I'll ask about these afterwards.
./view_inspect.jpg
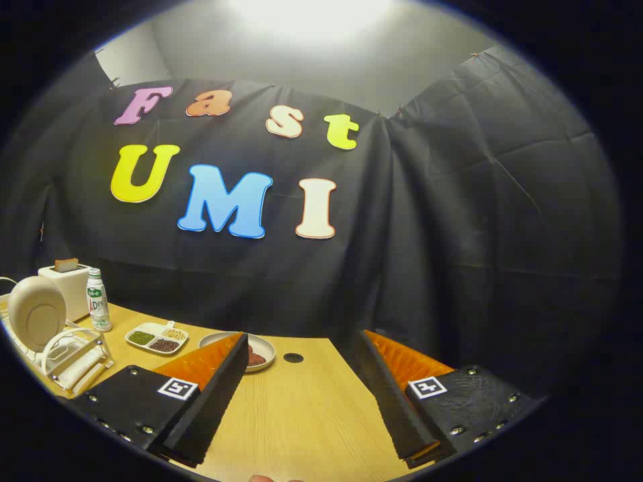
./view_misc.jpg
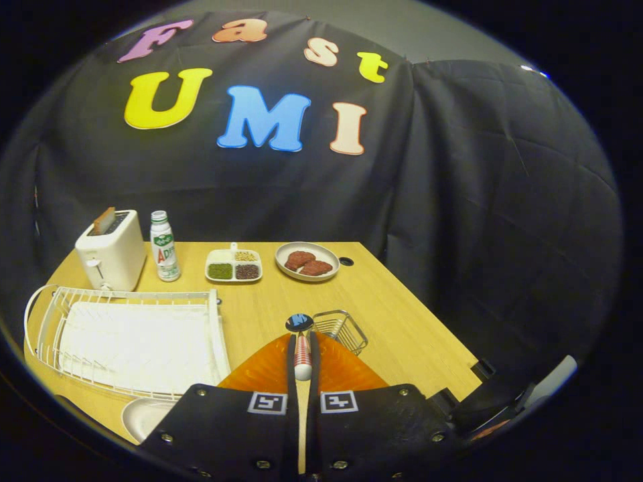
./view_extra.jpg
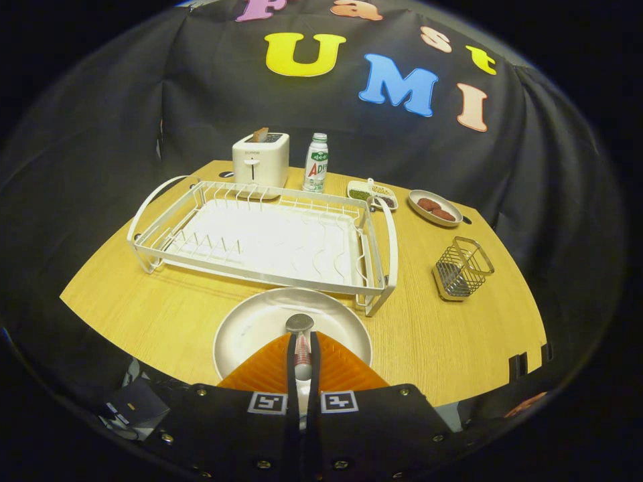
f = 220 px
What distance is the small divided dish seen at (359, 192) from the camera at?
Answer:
Approx. 0.640 m.
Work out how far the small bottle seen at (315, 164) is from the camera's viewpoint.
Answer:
Approx. 0.526 m.
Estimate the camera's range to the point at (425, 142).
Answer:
Approx. 0.790 m.
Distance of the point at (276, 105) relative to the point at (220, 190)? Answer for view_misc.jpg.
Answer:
Approx. 0.442 m.
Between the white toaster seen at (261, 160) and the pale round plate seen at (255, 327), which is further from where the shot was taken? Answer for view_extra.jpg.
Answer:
The white toaster.
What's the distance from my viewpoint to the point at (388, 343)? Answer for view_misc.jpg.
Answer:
Approx. 0.408 m.
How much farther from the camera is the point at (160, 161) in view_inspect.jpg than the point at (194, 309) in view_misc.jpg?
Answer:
0.293 m.
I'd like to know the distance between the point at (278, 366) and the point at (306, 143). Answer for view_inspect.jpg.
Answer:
Approx. 1.003 m.
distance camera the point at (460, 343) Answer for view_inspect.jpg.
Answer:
Approx. 0.522 m.
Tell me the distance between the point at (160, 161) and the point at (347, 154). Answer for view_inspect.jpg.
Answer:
Approx. 0.868 m.
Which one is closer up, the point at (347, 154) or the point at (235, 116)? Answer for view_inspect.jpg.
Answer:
The point at (235, 116).
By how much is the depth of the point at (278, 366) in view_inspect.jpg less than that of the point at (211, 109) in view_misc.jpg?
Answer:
0.153 m.
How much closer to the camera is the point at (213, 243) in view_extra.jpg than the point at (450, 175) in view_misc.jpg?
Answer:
0.456 m.
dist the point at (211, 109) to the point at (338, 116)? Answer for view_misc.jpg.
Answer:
Approx. 0.532 m.
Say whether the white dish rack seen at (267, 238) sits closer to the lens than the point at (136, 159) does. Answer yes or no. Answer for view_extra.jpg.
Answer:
Yes.
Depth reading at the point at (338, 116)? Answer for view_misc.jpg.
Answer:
Approx. 0.816 m.
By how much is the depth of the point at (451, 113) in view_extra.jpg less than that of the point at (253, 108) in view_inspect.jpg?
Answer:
0.170 m.
